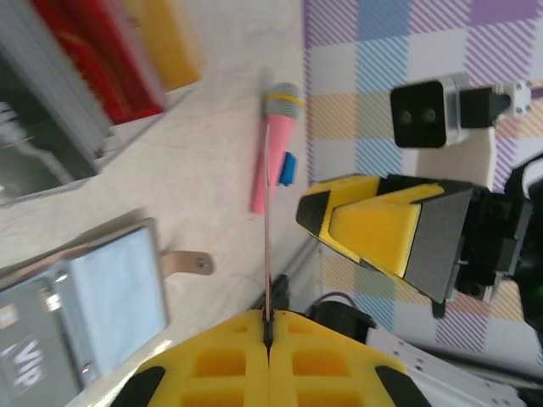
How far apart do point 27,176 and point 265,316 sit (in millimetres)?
151

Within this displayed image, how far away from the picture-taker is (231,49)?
0.371 m

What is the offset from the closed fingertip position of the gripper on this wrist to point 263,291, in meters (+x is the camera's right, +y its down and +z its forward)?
(-0.006, 0.094, 0.405)

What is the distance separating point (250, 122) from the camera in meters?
0.422

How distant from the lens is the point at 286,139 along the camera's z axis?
43.8cm

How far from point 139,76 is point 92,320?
168mm

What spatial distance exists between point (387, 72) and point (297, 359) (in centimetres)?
63.4

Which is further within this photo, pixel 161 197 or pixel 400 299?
pixel 400 299

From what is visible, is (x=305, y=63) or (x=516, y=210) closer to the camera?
(x=516, y=210)

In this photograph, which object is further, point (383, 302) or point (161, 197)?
point (383, 302)

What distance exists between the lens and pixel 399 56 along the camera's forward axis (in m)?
0.584

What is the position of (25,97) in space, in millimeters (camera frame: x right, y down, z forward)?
(-102, -45, 139)

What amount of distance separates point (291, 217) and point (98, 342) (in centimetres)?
38.6

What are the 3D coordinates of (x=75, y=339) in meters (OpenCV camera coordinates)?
(-0.126, 0.089, 0.218)

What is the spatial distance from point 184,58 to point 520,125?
1.852 feet

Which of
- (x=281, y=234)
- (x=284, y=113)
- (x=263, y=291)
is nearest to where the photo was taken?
(x=284, y=113)

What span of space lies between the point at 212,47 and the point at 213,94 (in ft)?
0.152

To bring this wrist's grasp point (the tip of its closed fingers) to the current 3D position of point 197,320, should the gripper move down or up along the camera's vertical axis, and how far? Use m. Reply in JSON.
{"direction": "down", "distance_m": 0.088}

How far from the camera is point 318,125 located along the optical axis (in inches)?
26.74

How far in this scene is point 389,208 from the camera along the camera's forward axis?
154 mm

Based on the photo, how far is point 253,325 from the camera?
0.260ft

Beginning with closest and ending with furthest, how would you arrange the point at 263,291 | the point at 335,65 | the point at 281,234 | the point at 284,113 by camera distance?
1. the point at 284,113
2. the point at 263,291
3. the point at 281,234
4. the point at 335,65

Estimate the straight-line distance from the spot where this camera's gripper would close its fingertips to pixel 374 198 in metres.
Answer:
0.101

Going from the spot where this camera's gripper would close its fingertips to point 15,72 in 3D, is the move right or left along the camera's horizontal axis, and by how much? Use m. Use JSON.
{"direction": "left", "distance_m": 0.102}

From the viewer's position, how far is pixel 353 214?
16.0 cm

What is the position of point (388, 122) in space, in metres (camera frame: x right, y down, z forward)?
(0.229, -0.155, 0.626)

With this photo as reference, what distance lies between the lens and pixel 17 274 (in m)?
0.190
